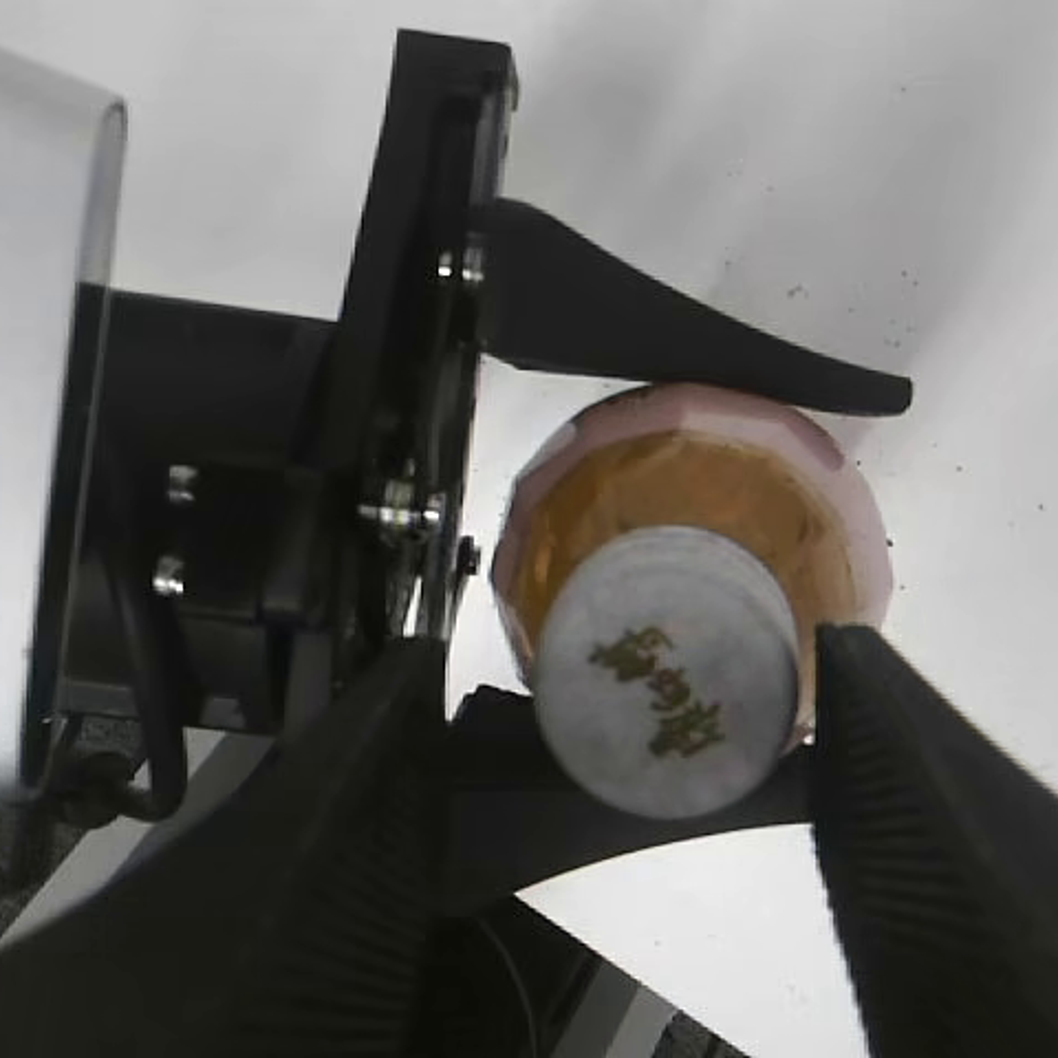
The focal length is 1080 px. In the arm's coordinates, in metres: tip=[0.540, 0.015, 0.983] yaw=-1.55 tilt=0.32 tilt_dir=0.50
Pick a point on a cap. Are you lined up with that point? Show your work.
Cap: pixel (671, 686)
Spot straight below the gripper: (632, 716)
Offset right in the picture ≈ 0.006 m
Offset up in the picture ≈ 0.007 m
Picture right, in the arm's axes = (cos(yaw), sin(yaw)) = (cos(-1.55), sin(-1.55)) = (0.021, -1.000)
Picture up, in the arm's axes = (-sin(yaw), cos(yaw)) = (1.000, 0.021)
Move = offset right × picture right + offset up × picture up = 0.006 × (0.021, -1.000) + 0.007 × (1.000, 0.021) = (0.007, -0.006) m
Target = tip + move = (0.540, 0.015) + (0.007, -0.006) = (0.547, 0.009) m
Length of the move = √(0.007² + (-0.006)²) = 0.009 m
Lined up (within 0.02 m)? 0.009 < 0.02, so yes
